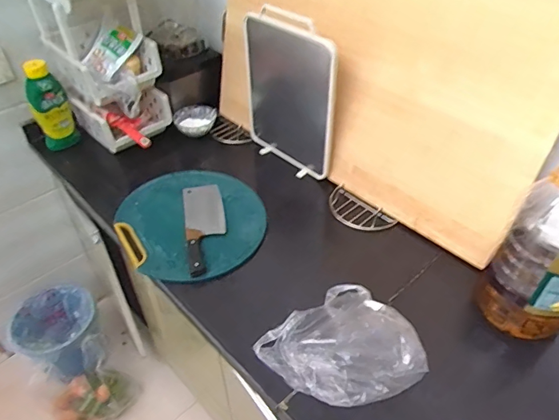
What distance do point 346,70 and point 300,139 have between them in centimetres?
35.7

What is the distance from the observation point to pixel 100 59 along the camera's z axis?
113.6 centimetres

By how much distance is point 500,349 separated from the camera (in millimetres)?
870

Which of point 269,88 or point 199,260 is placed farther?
point 269,88

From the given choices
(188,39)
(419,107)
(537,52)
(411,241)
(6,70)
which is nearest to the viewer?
(537,52)

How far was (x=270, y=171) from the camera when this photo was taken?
1257 mm

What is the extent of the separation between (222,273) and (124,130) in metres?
0.552

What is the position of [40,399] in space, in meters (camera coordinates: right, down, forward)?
(-0.721, 0.571, 1.357)

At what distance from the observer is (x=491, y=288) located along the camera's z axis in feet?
2.661

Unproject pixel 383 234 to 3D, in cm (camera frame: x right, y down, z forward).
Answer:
(23.6, 5.5, 101.8)

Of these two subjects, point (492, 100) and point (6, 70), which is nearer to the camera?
point (492, 100)

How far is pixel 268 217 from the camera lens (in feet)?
3.381

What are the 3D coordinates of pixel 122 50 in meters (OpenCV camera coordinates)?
(-0.400, -0.407, 1.144)

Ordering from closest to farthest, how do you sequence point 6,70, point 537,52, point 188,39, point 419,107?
1. point 537,52
2. point 419,107
3. point 6,70
4. point 188,39

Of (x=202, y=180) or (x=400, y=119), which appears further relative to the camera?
(x=202, y=180)

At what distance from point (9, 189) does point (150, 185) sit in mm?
500

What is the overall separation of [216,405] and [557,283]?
1.109 m

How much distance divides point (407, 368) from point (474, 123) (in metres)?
0.456

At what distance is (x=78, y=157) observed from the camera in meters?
1.290

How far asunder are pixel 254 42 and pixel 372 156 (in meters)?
0.452

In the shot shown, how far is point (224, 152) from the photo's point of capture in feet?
4.451

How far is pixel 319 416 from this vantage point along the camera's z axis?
0.702 m

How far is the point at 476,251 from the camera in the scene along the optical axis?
877mm
